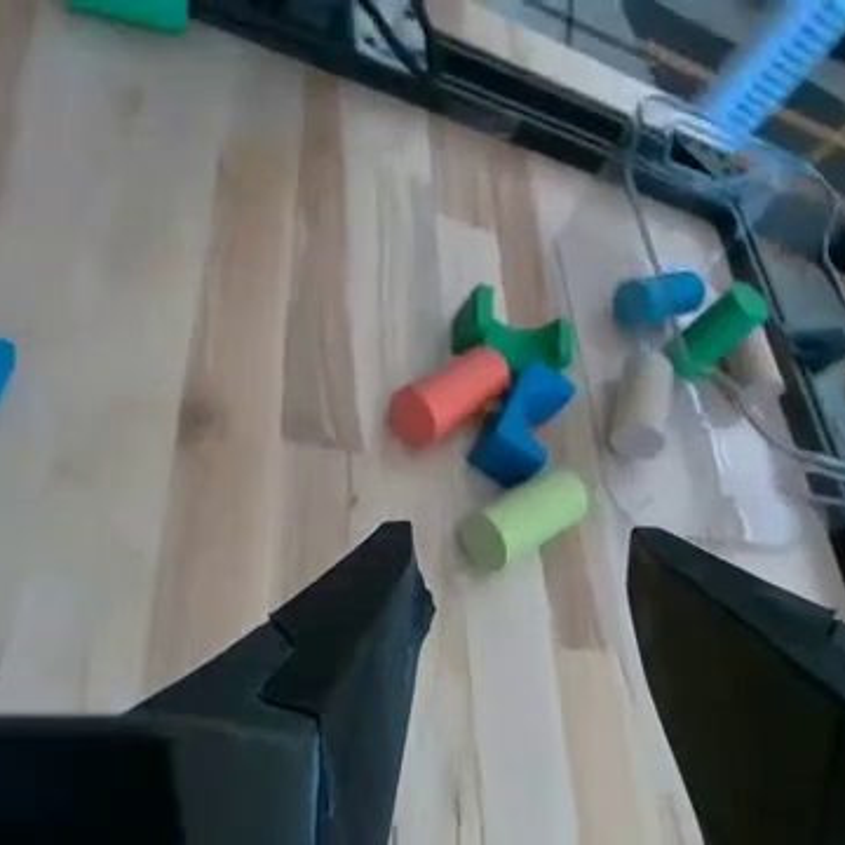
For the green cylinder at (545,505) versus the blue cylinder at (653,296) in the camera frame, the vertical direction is down.
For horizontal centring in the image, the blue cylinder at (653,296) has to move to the left.
